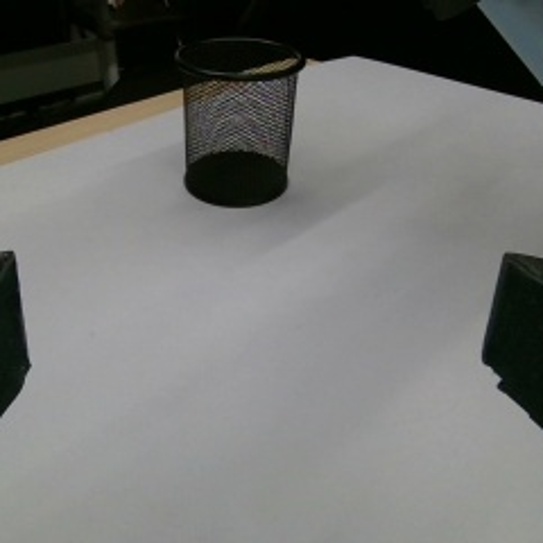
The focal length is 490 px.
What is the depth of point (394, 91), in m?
0.573
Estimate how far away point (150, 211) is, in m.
0.365
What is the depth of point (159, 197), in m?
0.381
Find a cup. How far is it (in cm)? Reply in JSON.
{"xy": [231, 118], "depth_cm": 32.7}
